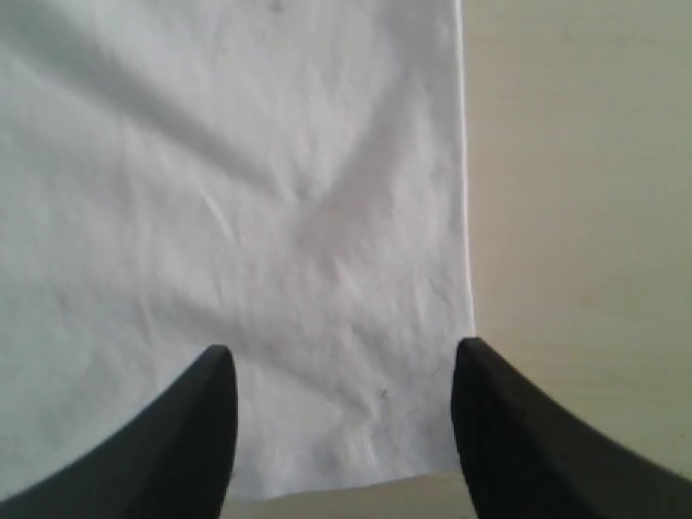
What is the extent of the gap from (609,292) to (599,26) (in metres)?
0.098

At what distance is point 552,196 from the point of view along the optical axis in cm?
20.1

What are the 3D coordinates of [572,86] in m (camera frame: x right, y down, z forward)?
(0.080, -0.061, 0.190)

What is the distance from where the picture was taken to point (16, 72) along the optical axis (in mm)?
181

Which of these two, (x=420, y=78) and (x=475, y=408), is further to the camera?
(x=420, y=78)

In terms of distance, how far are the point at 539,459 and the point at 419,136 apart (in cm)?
13.9

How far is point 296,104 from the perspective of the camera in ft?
0.611

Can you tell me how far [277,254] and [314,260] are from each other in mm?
14

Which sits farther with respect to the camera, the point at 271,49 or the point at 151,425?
the point at 271,49

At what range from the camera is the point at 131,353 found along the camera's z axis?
20.9cm

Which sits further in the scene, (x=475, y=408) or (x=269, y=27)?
(x=269, y=27)

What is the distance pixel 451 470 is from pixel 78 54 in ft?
0.694

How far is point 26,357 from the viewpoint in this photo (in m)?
0.205

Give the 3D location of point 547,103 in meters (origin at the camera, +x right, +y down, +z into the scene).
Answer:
(0.072, -0.056, 0.191)

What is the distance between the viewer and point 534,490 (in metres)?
0.075

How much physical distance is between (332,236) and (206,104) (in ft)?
0.212

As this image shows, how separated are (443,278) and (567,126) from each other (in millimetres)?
71

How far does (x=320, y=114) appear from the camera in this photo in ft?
0.617

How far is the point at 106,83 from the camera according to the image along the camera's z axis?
0.182m

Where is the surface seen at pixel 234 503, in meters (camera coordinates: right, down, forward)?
(-0.046, 0.100, 0.228)

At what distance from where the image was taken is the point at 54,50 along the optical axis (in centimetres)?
17.9
